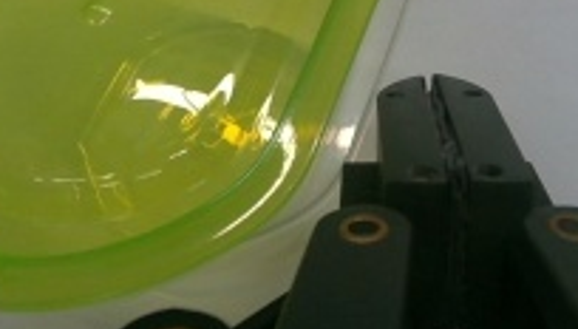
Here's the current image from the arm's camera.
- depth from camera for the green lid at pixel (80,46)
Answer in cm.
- 18.0 cm
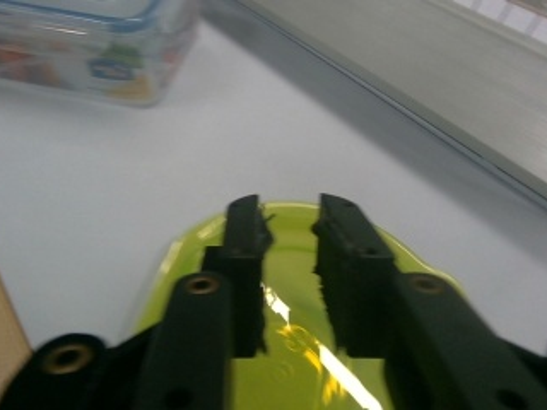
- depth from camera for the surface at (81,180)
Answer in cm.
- 22.3 cm
